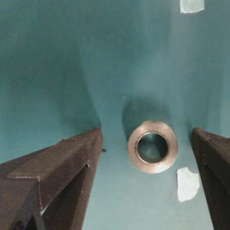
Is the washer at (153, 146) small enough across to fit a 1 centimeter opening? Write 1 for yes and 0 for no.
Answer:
0
